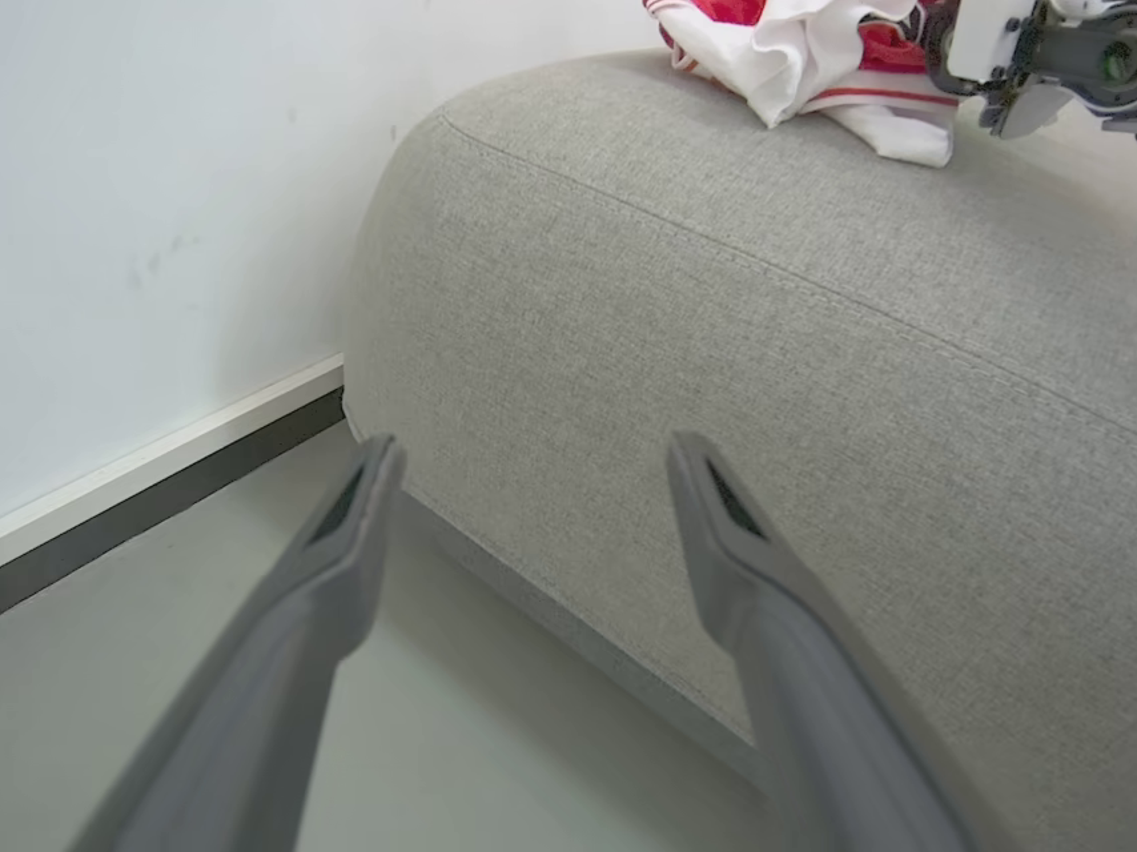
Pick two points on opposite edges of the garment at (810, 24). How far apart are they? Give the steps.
Physical span ≈ 12.7 cm
Edges: (655, 17), (920, 29)
Span in the image = √((920 − 655)² + (29 − 17)²) = 265 px
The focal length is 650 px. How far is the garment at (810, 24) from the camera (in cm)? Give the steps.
Depth = focal length × physical span ÷ span in the image = 650 × 12.7 ÷ 265 = 31.2 cm
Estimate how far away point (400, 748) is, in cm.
40.3
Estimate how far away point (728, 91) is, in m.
0.341
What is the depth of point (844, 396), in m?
0.245
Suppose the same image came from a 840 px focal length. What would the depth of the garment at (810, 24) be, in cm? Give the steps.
Depth = focal length × physical span ÷ span in the image = 840 × 12.7 ÷ 265 = 40.3 cm
